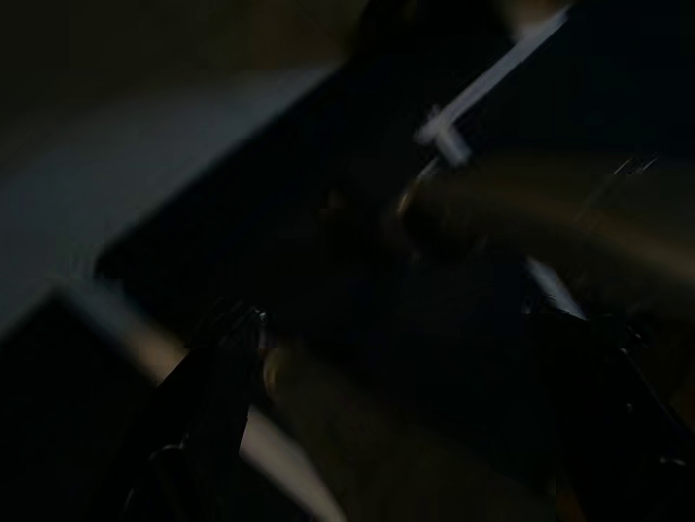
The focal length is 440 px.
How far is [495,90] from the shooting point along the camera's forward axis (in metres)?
0.925

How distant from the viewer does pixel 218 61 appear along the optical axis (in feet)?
2.626

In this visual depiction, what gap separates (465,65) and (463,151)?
188 mm

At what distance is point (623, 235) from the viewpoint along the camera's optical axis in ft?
0.872

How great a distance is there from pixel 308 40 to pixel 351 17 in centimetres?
9.5

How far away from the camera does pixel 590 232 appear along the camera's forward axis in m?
0.282

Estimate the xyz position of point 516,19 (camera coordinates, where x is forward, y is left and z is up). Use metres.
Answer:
(0.896, -0.336, 0.490)

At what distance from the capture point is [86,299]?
65.0 cm

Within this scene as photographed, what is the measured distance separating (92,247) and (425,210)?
509mm

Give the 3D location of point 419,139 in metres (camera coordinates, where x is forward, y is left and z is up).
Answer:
(0.862, -0.132, 0.232)

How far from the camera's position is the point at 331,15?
839mm

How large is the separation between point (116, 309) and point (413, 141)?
23.67 inches

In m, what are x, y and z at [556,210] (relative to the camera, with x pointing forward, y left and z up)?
(0.309, -0.144, 0.033)

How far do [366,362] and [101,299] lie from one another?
0.449m

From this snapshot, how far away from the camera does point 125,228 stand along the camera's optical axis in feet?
2.218

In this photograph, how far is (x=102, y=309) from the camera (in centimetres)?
65.6

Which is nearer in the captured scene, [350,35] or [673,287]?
[673,287]

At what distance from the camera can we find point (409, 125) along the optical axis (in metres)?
0.862

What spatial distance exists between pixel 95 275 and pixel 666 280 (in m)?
0.698
